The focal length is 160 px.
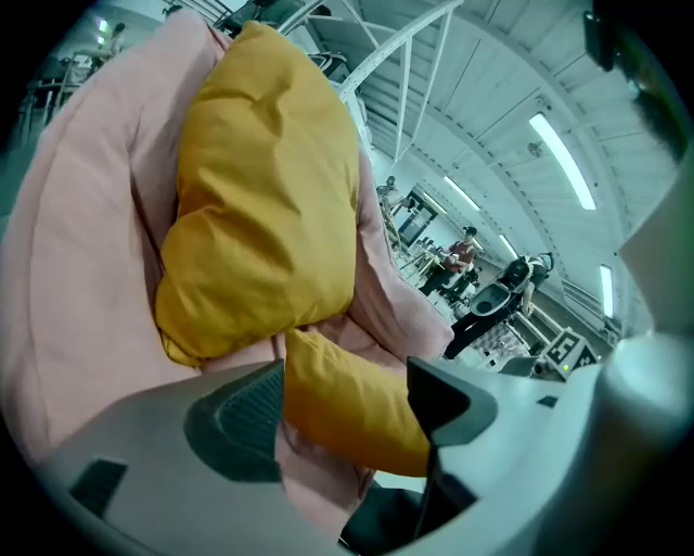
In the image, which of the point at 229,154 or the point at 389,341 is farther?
the point at 389,341

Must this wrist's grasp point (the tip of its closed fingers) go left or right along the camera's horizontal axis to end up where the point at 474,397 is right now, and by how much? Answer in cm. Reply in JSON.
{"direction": "right", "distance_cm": 3.5}

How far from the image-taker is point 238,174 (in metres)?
0.110

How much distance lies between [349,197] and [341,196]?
0.182ft

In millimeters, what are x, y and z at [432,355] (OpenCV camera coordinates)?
(213, 192, 364)

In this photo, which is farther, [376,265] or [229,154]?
[376,265]

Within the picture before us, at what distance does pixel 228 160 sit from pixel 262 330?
17.0 centimetres

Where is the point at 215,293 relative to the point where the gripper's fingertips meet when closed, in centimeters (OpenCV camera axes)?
(-11.6, -4.2, 0.3)

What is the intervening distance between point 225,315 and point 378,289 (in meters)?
0.330

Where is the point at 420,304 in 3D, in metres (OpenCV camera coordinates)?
(0.181, 0.063, 0.385)

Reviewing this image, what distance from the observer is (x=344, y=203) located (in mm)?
273

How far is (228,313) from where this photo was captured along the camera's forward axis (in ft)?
0.413

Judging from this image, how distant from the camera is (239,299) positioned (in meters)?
0.129

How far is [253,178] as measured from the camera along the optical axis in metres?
0.120

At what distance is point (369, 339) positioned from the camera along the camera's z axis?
39.5cm

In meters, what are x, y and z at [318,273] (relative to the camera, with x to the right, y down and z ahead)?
(-0.040, -0.009, 0.222)

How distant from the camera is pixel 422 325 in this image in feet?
1.202

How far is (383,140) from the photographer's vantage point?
1516mm

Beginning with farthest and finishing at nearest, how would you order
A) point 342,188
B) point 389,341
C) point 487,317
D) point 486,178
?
point 486,178
point 487,317
point 389,341
point 342,188

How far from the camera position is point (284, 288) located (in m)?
0.169

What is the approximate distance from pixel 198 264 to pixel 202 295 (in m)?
0.025

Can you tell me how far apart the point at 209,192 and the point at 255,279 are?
0.084 meters

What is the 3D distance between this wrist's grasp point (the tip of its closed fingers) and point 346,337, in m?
0.286

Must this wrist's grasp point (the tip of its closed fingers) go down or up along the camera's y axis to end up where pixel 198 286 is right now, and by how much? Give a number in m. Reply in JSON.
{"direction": "up", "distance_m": 0.048}

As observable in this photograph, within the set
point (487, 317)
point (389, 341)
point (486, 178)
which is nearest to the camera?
point (389, 341)

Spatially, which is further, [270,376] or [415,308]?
[415,308]

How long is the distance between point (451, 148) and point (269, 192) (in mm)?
4113
